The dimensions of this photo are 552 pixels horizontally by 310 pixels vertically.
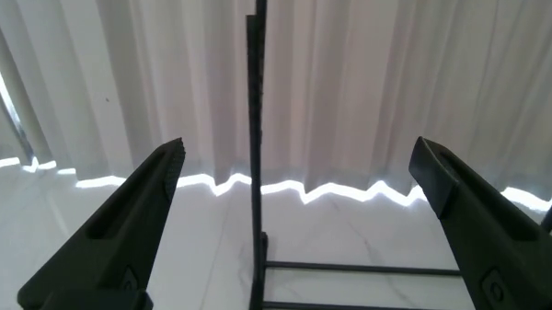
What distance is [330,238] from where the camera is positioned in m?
1.073

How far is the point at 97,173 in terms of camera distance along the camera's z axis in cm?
128.2

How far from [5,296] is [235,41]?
3.392 feet

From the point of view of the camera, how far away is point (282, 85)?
3.666ft

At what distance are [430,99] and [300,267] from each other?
77.1 cm

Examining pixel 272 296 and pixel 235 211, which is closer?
pixel 272 296

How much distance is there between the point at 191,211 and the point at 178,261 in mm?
237

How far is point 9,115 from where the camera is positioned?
1252 mm

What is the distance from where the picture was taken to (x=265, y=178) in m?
1.281

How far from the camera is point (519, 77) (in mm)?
1085

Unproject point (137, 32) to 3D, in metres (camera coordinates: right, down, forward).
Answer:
(-0.484, -0.429, 1.042)

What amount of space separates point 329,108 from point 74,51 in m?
0.947

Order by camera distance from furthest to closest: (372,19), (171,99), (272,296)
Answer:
(171,99) > (372,19) > (272,296)

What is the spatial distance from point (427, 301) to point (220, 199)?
0.794 meters

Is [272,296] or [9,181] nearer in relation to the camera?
[272,296]

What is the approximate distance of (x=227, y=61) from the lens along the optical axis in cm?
108.4

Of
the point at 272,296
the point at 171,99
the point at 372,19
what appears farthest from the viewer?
the point at 171,99

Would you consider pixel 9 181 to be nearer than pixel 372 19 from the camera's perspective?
No

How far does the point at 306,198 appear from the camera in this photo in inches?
49.11

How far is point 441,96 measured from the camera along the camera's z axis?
111.9 cm

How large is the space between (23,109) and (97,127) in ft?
1.153

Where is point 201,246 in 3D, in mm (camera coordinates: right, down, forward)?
(-249, 309, 1012)

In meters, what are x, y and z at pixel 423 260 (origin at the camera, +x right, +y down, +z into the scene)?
(0.496, 0.355, 1.000)
